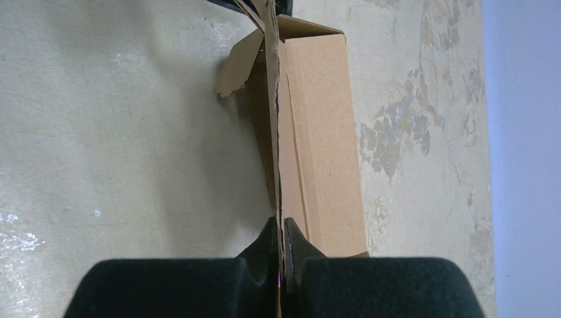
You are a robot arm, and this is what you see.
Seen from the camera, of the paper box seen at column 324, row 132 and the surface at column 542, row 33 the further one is the surface at column 542, row 33.
